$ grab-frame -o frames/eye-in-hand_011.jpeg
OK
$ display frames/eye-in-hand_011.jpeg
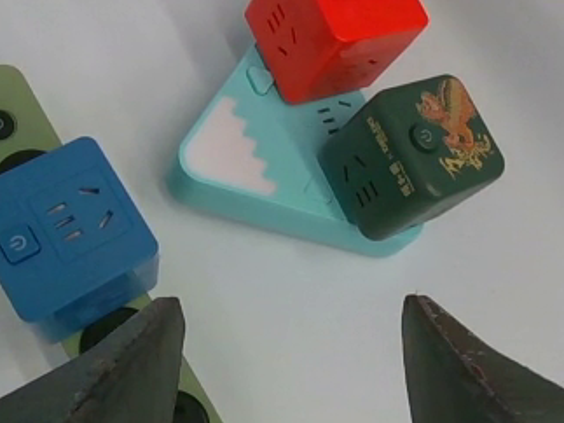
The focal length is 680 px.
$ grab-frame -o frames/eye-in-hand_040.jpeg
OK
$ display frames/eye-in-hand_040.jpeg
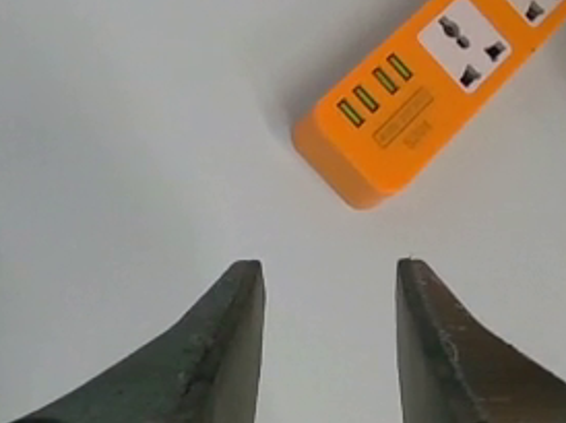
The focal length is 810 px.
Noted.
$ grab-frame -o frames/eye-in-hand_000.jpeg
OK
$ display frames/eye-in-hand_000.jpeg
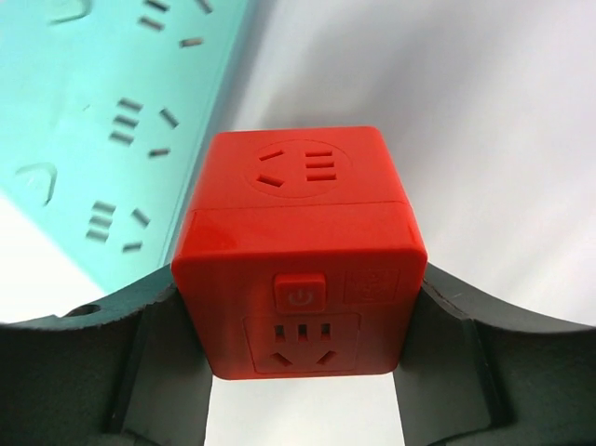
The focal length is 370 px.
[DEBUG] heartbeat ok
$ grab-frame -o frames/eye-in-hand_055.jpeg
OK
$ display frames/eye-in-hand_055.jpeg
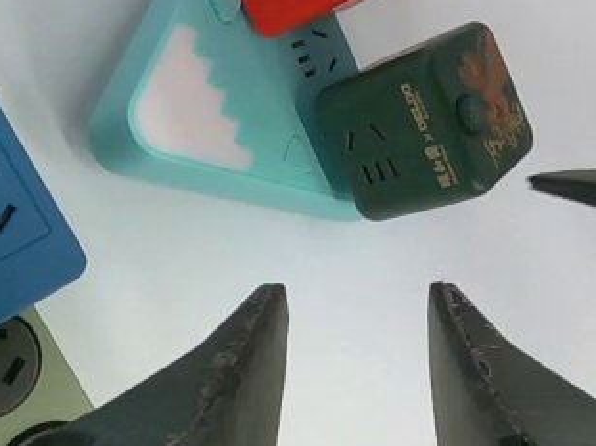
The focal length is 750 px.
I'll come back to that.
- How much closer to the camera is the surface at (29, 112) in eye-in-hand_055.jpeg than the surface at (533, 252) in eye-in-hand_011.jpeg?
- 0.118m
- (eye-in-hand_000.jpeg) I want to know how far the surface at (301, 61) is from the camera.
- 0.156m
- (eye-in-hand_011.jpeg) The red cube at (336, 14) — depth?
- 0.314m
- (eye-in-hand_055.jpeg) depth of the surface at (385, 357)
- 0.361m
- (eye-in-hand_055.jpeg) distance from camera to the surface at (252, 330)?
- 0.115m
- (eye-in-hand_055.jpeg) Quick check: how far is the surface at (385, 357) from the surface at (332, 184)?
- 0.104m
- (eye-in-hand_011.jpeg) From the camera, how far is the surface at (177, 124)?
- 0.386m
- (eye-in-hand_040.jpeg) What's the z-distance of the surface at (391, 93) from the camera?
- 0.330m
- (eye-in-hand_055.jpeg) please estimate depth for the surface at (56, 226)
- 0.201m
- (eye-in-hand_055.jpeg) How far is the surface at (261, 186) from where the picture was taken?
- 0.293m
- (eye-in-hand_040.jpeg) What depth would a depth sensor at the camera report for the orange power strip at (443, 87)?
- 0.336m
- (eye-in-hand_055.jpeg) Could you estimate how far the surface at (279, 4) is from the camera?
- 0.271m
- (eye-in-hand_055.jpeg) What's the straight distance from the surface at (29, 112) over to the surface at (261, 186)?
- 0.089m
